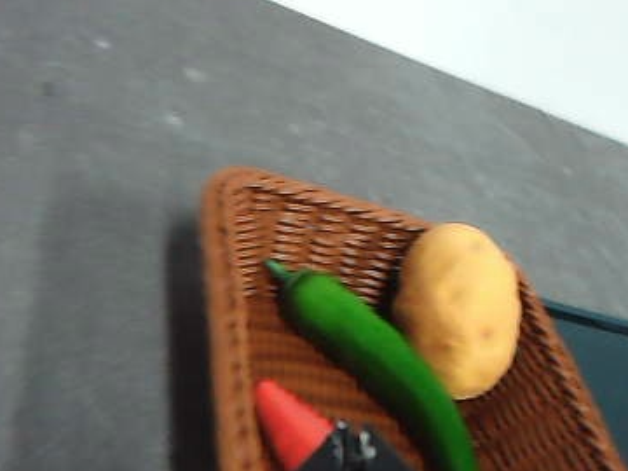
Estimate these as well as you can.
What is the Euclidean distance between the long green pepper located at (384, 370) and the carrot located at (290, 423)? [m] approx. 0.068 meters
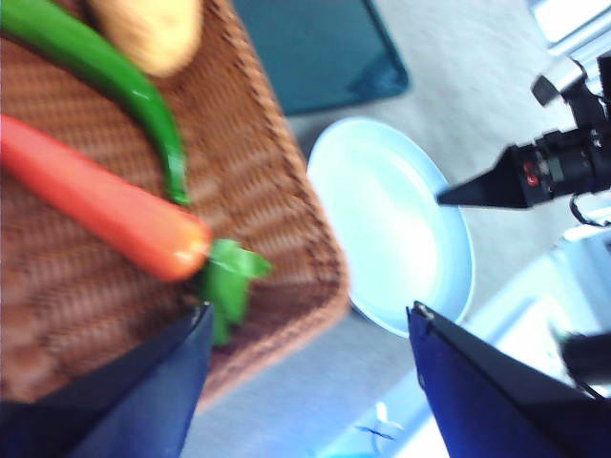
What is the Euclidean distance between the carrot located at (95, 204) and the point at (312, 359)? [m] approx. 0.168 meters
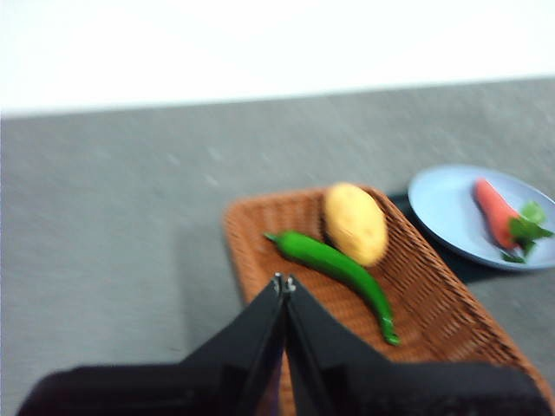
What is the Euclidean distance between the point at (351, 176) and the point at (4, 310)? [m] approx. 0.466 meters
